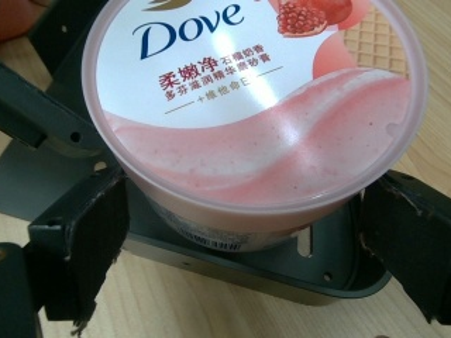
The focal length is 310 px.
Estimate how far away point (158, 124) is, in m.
0.081
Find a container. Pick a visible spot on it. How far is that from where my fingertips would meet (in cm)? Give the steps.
Where the fingertips would meet: at (237, 186), depth ≈ 11.2 cm
Container: at (257, 114), depth ≈ 7.9 cm
Ahead = object depth - fingertip depth = 7.9 - 11.2 = -3.3 cm
Right of the fingertips ≈ 0.2 cm
Down from the fingertips ≈ -2.0 cm
Straight-line distance = √(ahead² + right² + down²) = √((-3.3)² + 0.2² + (-2.0)²) = 3.9 cm
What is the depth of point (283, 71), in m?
0.084
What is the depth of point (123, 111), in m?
0.082
